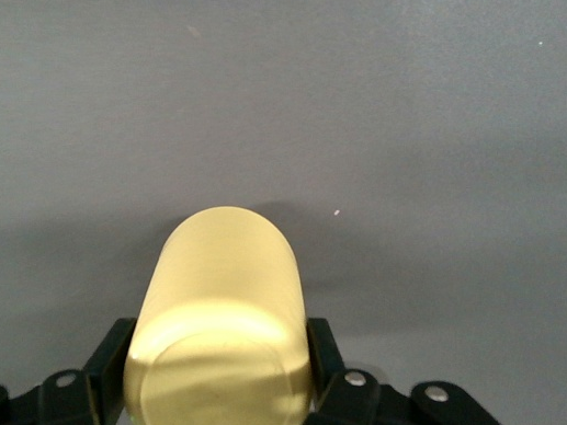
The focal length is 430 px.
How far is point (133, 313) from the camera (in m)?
0.254
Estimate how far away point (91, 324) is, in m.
0.256
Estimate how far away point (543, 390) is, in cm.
26.0
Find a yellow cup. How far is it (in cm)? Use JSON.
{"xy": [217, 376], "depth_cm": 11.8}
